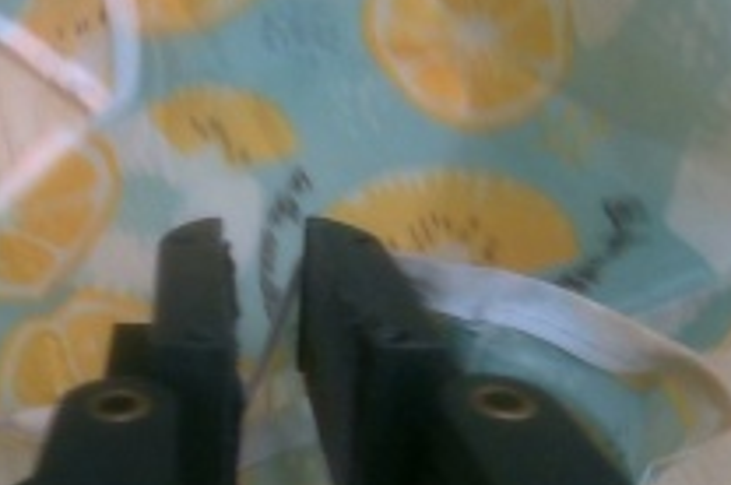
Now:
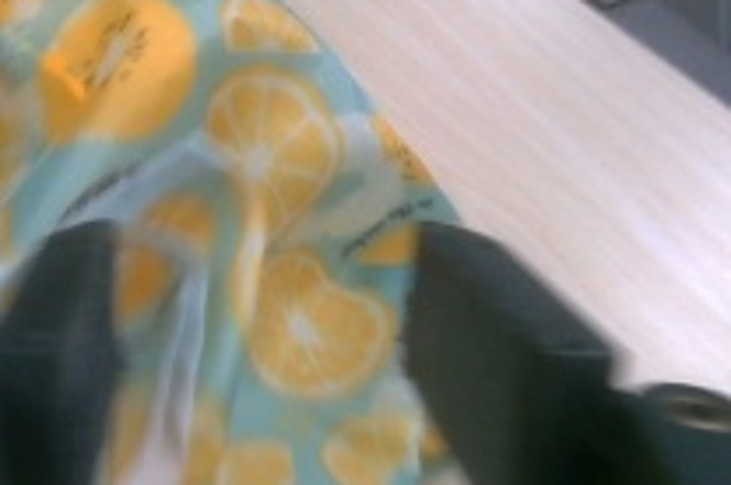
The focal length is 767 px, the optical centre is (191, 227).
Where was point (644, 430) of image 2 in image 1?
on the gripper
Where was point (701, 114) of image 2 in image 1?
out of view
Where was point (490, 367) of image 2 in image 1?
on the gripper
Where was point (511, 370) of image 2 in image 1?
on the gripper
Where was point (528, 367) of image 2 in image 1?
on the gripper
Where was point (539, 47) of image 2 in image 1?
out of view
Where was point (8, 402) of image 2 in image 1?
on the gripper
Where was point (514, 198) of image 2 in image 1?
out of view
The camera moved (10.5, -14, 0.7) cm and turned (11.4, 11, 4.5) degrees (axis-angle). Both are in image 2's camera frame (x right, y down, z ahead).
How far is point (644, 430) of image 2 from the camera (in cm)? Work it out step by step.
Match in image 1: it moves with the camera, so can't triangulate
Estimated depth ≈ 6.3 cm
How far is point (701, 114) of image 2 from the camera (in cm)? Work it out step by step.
Match in image 1: out of view, so can't triangulate
Estimated depth ≈ 37.0 cm
